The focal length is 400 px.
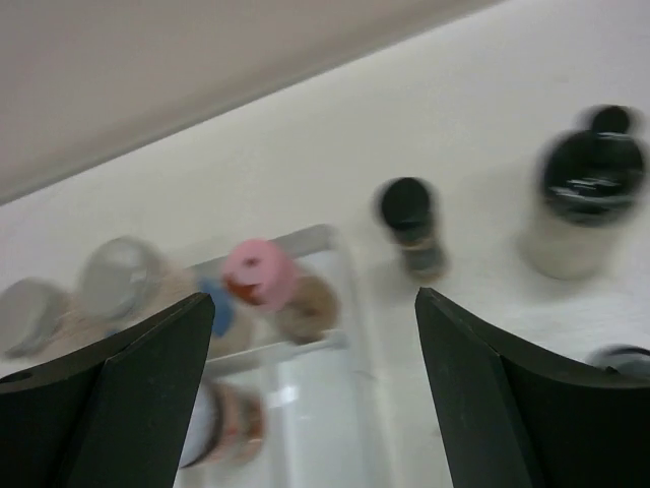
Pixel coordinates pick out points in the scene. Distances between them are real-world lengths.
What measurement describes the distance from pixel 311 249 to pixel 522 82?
0.27 meters

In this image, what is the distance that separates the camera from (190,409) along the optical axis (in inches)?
4.88

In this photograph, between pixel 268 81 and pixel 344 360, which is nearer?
pixel 344 360

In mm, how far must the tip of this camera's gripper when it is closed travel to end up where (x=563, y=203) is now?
166

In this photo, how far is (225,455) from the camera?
0.947ft

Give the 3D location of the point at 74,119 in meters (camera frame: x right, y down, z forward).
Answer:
(-0.363, -0.184, 0.569)

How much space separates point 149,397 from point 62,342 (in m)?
0.26

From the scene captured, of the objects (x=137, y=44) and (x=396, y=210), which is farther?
(x=137, y=44)

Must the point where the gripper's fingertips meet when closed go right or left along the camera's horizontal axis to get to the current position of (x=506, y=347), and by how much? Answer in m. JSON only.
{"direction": "right", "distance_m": 0.045}

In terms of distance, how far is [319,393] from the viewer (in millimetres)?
332

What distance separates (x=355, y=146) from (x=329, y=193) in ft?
0.20

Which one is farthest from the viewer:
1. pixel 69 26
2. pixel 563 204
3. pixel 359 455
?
pixel 69 26

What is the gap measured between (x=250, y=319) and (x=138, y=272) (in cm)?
13.8

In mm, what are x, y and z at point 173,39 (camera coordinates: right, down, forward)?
(-186, -251, 477)

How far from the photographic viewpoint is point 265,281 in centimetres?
27.2

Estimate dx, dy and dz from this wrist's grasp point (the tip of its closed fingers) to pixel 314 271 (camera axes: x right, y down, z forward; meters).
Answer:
(-0.007, 0.004, 0.238)

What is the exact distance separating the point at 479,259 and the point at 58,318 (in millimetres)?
332

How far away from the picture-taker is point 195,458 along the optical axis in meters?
0.26

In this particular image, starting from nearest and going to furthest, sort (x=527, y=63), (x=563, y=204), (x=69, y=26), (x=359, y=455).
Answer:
(x=563, y=204) < (x=359, y=455) < (x=527, y=63) < (x=69, y=26)

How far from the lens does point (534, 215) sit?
0.27 m

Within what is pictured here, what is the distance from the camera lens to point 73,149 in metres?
0.62

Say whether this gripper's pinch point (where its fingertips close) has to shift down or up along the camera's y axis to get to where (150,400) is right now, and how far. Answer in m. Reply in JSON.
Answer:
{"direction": "down", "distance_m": 0.018}

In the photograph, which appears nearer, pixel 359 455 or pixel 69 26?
pixel 359 455

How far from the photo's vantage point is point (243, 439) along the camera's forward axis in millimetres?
301

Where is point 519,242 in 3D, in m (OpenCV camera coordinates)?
(0.160, -0.004, 0.331)

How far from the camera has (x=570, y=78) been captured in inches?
14.99

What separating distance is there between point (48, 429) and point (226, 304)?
0.28 metres
